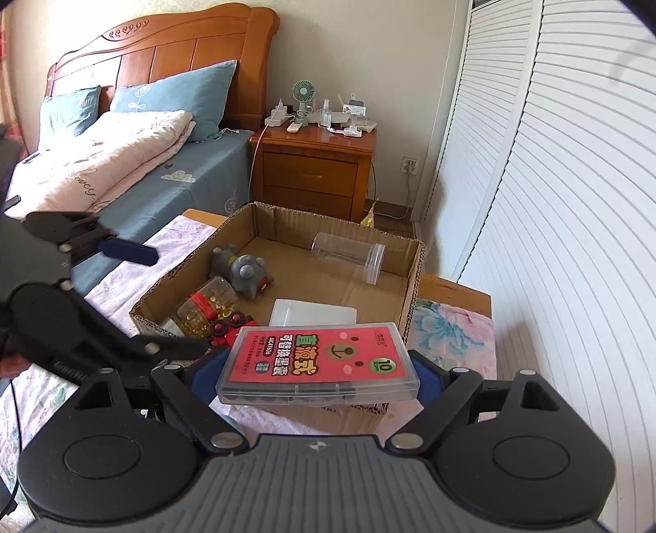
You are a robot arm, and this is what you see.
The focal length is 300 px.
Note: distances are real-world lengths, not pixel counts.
Distance (the spot at pixel (271, 264), the spot at pixel (468, 335)): 28.4 centimeters
deeper object, the spot at pixel (468, 335) vs the spot at pixel (458, 54): the spot at pixel (458, 54)
the spot at pixel (335, 67) → the spot at pixel (515, 336) length: 131.3 centimeters
the spot at pixel (335, 67) vs the spot at pixel (515, 336) closest: the spot at pixel (515, 336)
